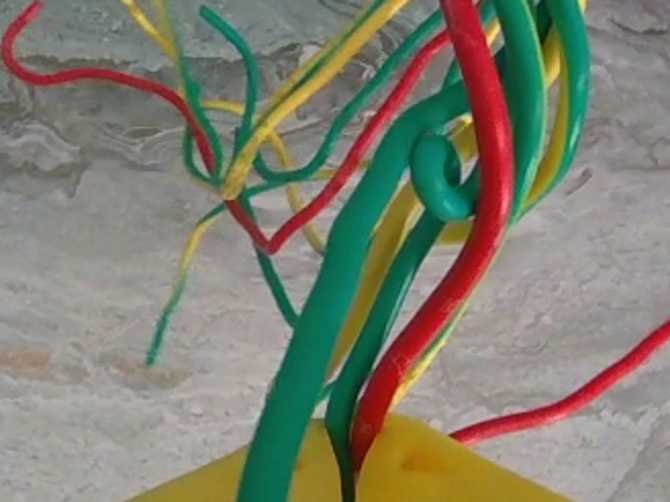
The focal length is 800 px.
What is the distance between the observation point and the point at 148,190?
34.3 centimetres

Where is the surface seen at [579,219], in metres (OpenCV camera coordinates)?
(0.123, -0.016, 0.405)

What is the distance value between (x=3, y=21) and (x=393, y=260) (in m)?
0.318

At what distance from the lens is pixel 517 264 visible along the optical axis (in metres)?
0.387

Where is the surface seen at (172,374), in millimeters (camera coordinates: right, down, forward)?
(-64, 48, 324)

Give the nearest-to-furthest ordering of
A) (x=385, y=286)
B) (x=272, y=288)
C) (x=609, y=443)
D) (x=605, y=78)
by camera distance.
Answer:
(x=385, y=286) → (x=272, y=288) → (x=609, y=443) → (x=605, y=78)

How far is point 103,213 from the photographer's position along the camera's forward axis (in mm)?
335

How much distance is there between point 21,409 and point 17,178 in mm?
93

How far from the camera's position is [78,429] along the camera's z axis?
1.009ft

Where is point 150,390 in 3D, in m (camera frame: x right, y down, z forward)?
(-0.072, 0.054, 0.320)

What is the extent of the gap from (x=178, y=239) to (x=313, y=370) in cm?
28.0

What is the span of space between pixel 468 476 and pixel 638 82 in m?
0.419

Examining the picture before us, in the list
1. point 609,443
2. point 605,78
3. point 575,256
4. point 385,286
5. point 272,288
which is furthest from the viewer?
point 605,78

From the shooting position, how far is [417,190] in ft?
0.262

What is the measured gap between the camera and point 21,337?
0.311m

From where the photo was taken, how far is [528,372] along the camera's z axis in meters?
0.370

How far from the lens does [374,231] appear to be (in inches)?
3.12

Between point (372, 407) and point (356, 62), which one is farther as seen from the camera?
point (356, 62)

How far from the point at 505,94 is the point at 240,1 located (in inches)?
13.04

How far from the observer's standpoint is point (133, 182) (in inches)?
13.50

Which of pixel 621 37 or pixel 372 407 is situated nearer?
pixel 372 407

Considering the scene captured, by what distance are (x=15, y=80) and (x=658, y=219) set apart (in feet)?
1.061
